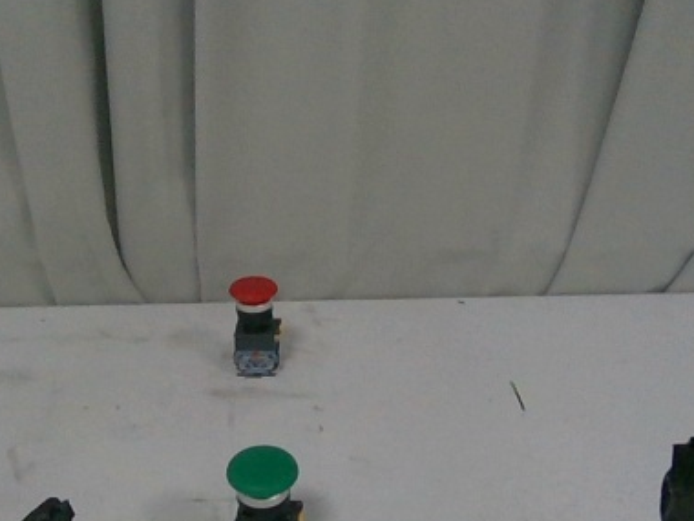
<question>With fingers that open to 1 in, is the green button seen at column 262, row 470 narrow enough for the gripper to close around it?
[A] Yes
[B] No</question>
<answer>[B]</answer>
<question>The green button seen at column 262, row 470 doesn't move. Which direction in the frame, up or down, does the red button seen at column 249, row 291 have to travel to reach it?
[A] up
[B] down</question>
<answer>[B]</answer>
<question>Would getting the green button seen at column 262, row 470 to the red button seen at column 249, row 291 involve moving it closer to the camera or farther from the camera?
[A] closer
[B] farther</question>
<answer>[B]</answer>
